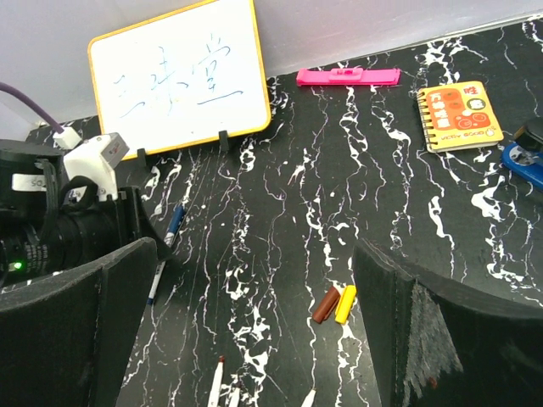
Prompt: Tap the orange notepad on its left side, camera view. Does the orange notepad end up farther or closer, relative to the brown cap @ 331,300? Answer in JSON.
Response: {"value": "farther"}

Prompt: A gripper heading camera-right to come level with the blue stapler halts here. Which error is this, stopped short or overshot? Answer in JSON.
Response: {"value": "stopped short"}

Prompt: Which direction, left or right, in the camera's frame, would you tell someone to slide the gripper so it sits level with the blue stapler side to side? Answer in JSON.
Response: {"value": "right"}

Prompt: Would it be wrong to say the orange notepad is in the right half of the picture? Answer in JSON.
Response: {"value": "no"}

